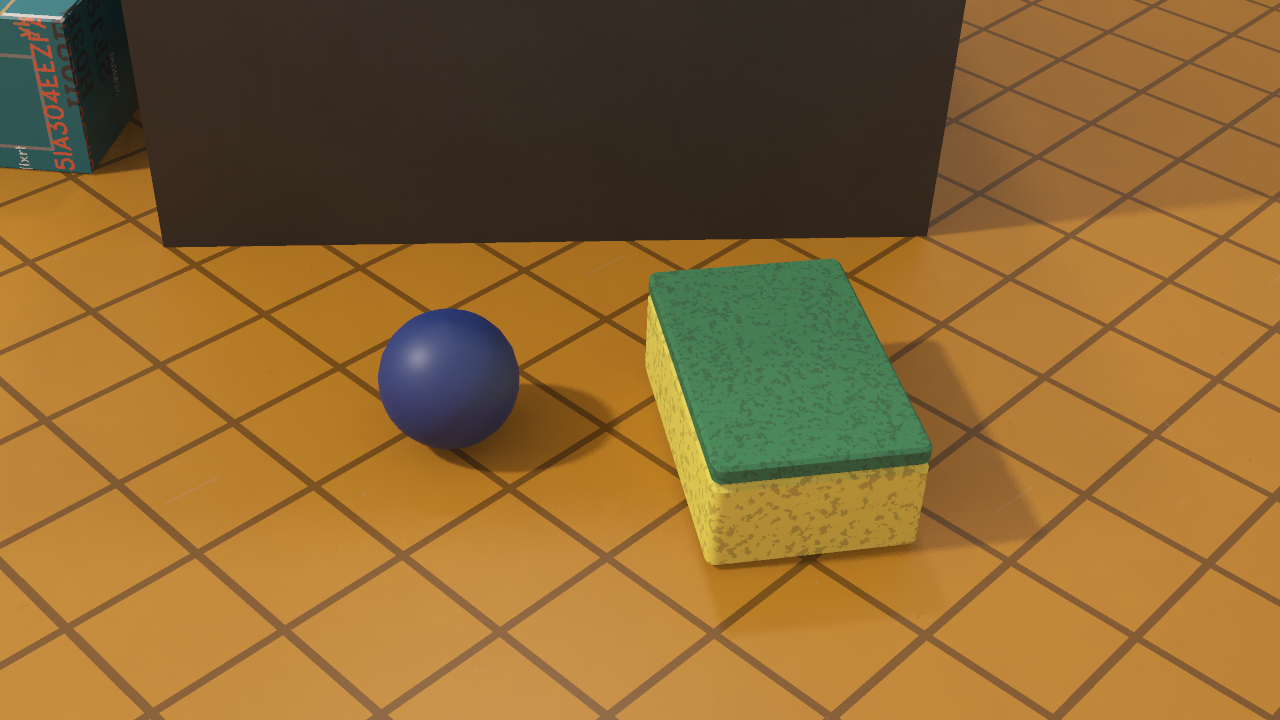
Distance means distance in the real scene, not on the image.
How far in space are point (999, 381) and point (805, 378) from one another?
0.292 ft

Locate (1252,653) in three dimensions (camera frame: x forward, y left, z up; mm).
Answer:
(413, -156, -75)

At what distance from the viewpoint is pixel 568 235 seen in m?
0.553

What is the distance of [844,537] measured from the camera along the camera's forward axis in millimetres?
432

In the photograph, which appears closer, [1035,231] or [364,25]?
[364,25]

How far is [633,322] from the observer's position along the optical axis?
518mm

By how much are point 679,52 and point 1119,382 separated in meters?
0.171

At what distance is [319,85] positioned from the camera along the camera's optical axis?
0.512 meters

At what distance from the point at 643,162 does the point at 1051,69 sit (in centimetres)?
22.0

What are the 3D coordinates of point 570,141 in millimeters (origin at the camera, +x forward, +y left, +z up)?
(531, 23, 71)

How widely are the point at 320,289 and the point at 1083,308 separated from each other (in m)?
0.249

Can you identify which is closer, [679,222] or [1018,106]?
[679,222]

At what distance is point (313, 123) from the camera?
51.9cm

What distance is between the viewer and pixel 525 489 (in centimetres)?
45.3

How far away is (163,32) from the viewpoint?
497 mm

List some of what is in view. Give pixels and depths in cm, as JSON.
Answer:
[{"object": "sponge", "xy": [783, 412], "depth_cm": 42.8}]

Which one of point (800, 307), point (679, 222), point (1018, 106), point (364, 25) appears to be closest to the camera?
point (800, 307)

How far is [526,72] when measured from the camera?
0.514m
